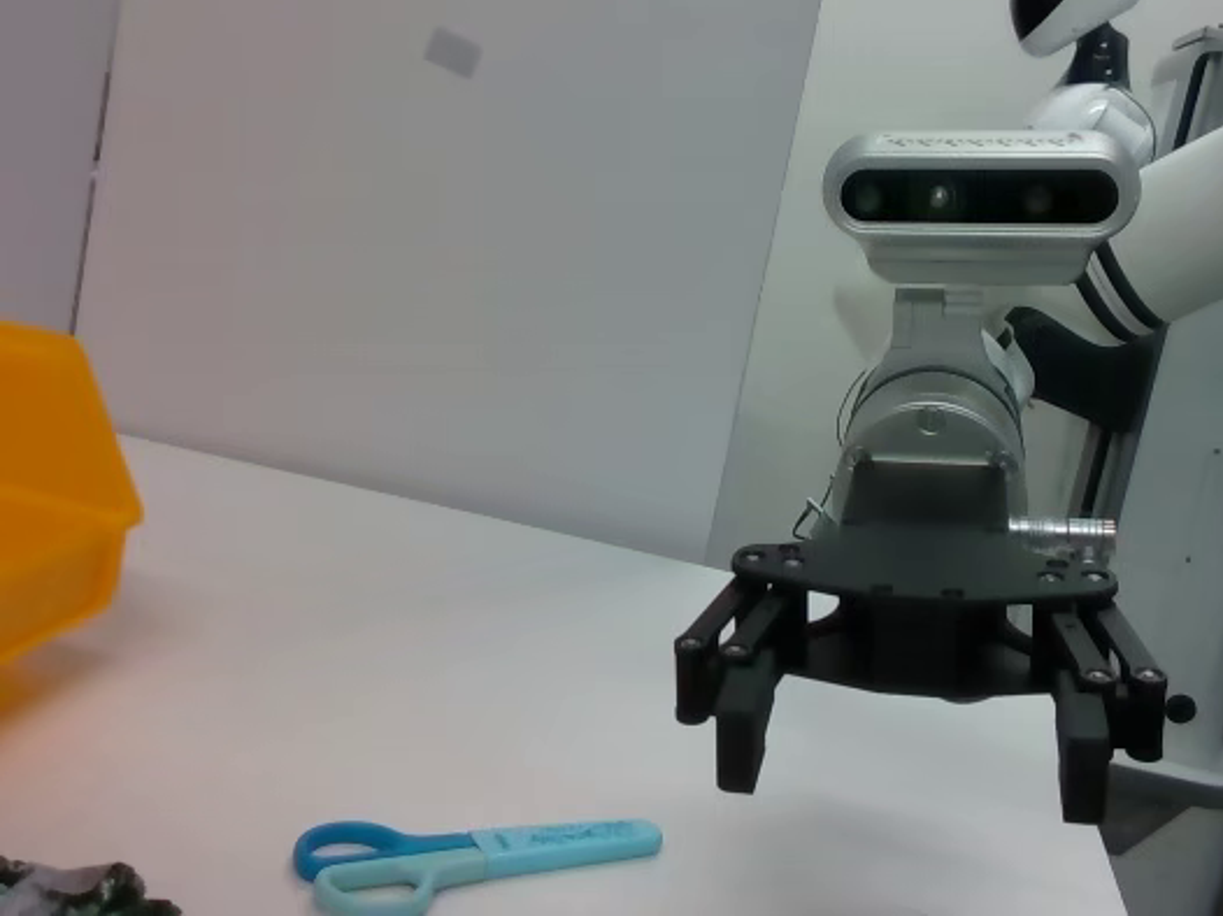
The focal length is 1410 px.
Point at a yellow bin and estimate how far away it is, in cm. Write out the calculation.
Pixel: (70, 507)
Edge pixels: (70, 338), (70, 624)
Size in the image = 624 - 338 = 286 px
Actual size ≈ 10.6 cm
Depth = focal length * actual size / size in the image = 1410 * 10.6 / 286 = 52.3 cm
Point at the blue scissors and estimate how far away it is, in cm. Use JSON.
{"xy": [431, 863], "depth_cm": 43.6}
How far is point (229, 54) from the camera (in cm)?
82.9
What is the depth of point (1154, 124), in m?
1.884
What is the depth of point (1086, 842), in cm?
56.6
